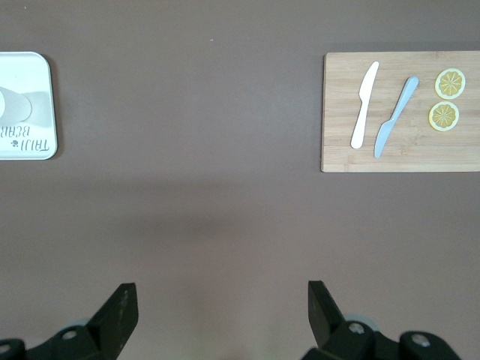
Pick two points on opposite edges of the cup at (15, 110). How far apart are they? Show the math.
Real span ≈ 6.4 cm
Edges: (15, 92), (15, 123)
Apparent span = 123 - 92 = 31 px
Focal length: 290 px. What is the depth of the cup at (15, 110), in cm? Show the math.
Distance from the camera = focal length × real span / apparent span = 290 × 6.4 / 31 = 59.9 cm
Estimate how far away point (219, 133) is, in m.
0.609
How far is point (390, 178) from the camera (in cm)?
61.0
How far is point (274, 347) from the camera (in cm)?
67.1
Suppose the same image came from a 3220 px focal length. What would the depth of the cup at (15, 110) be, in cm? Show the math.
Distance from the camera = focal length × real span / apparent span = 3220 × 6.4 / 31 = 664.8 cm
